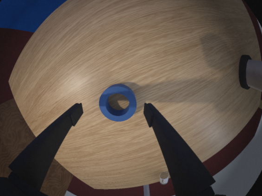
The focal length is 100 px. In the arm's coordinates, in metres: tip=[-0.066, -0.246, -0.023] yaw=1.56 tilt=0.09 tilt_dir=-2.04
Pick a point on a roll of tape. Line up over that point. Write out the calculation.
Roll of tape: at (114, 112)
Spot straight below the gripper: (116, 98)
Gap right in the picture ≈ -0.001 m
Gap up in the picture ≈ -0.017 m
Picture right, in the arm's axes = (cos(yaw), sin(yaw)) = (cos(1.56), sin(1.56)) = (0.011, 1.000)
Picture up, in the arm's axes = (-sin(yaw), cos(yaw)) = (-1.000, 0.011)
Move = gap right × picture right + gap up × picture up = -0.001 × (0.011, 1.000) + (-0.017) × (-1.000, 0.011) = (0.017, -0.001) m
Target = tip + move = (-0.066, -0.246) + (0.017, -0.001) = (-0.049, -0.247) m
Distance to move = √(0.017² + (-0.001)²) = 0.017 m
Lined up before moving (within 0.02 m)? 0.017 < 0.02, so yes
